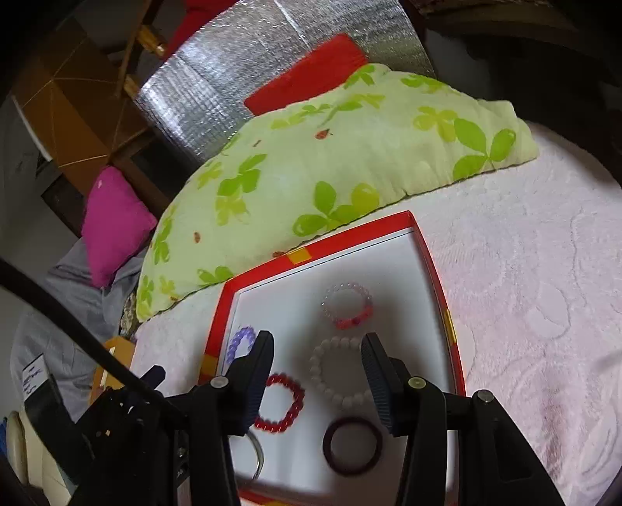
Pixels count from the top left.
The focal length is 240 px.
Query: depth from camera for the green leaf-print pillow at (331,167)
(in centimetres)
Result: approx. 26.6 cm
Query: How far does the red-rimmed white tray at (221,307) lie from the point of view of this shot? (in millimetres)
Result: approx. 313 mm
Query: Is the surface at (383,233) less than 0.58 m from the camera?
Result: yes
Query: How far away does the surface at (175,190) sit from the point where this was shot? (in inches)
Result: approx. 32.7 in
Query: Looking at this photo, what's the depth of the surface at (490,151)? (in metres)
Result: approx. 0.201 m
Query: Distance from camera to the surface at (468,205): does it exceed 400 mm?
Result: no
